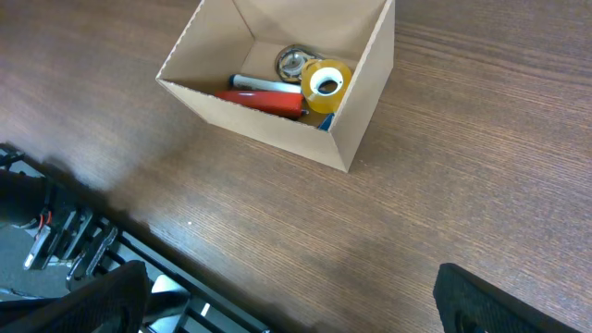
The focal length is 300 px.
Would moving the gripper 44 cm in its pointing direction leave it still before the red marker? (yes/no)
no
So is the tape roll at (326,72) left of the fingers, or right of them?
right
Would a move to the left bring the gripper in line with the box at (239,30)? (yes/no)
yes
